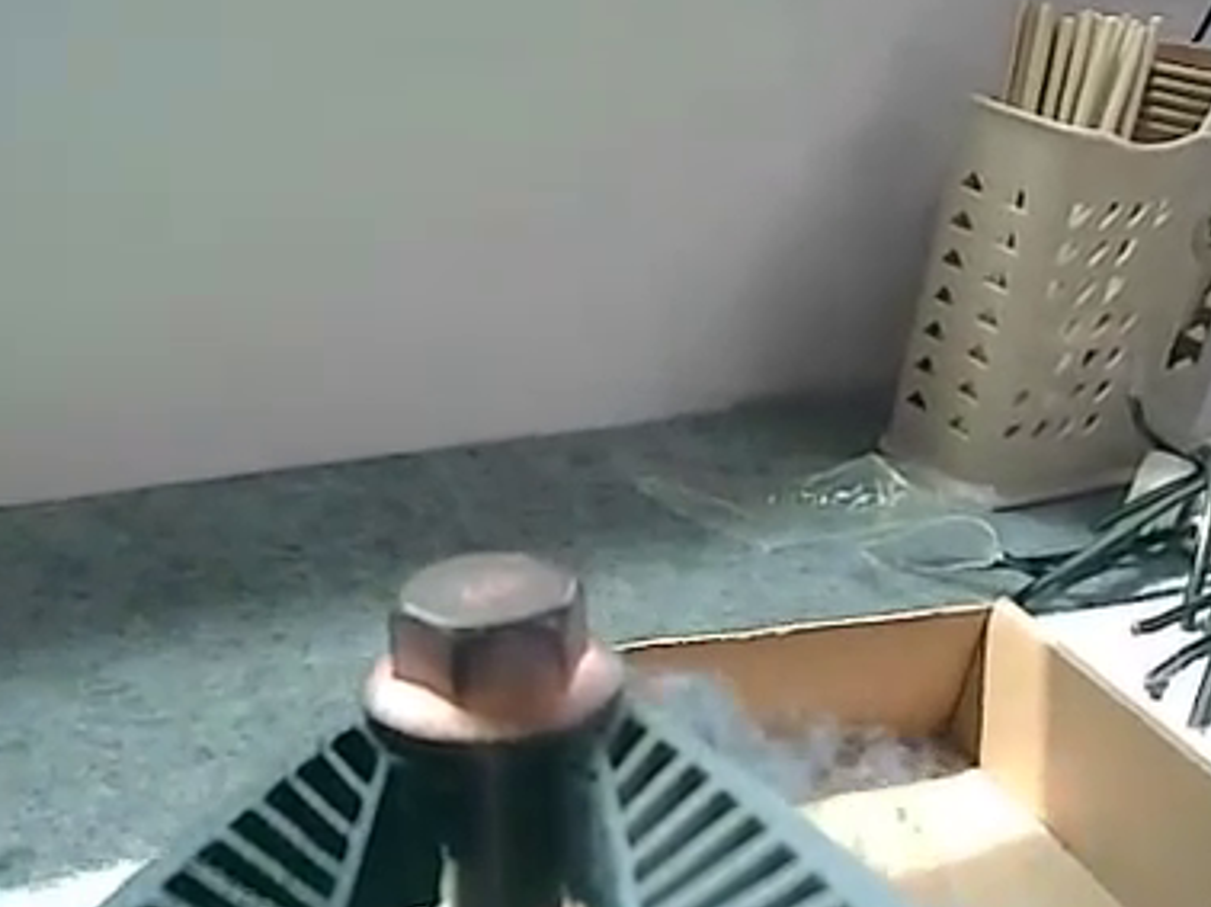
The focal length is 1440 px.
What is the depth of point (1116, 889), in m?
0.388
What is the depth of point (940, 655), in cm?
42.4
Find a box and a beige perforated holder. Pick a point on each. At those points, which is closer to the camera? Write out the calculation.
Box: at (1081, 828), depth ≈ 39.9 cm
Beige perforated holder: at (1094, 261), depth ≈ 59.3 cm
Depths: 39.9 < 59.3
Closer to the camera: box
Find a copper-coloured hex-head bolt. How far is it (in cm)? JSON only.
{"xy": [498, 658], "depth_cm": 11.9}
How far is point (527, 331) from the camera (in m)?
0.583
